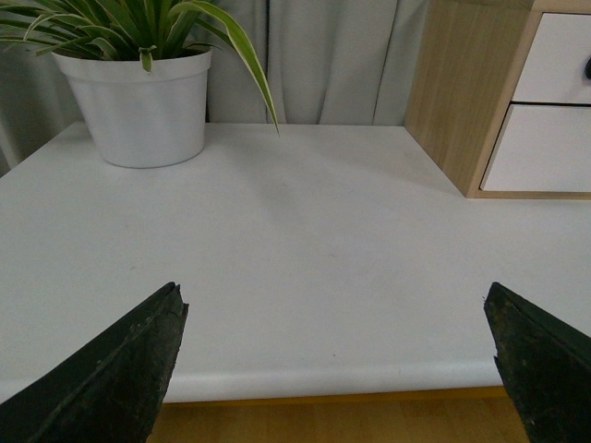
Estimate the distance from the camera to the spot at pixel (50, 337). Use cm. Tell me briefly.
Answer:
25.5 centimeters from the camera.
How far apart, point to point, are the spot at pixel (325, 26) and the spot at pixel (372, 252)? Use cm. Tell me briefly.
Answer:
About 37.7 centimeters, straight-line.
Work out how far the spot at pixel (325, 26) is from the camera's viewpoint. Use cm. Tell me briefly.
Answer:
That's 54.5 centimeters.
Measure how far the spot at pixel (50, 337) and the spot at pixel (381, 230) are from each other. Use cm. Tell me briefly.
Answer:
Best guess: 30.1 centimeters.
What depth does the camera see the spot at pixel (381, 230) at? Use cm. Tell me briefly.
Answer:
Close to 38.5 centimeters.
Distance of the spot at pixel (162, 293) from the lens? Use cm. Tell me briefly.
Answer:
9.1 centimeters, roughly.
